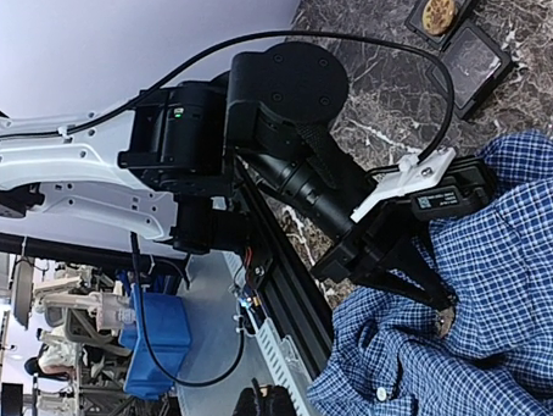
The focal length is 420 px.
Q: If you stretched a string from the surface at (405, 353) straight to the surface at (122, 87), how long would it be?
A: 57.4 cm.
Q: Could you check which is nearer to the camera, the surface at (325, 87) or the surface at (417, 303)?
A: The surface at (325, 87).
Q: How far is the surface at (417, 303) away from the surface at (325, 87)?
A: 19.5 cm.
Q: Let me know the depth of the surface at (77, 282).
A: 131.4 cm.
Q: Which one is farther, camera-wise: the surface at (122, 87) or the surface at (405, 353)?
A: The surface at (122, 87).
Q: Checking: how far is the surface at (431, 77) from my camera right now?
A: 35.8 cm.
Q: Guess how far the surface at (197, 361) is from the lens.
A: 77.1 cm.
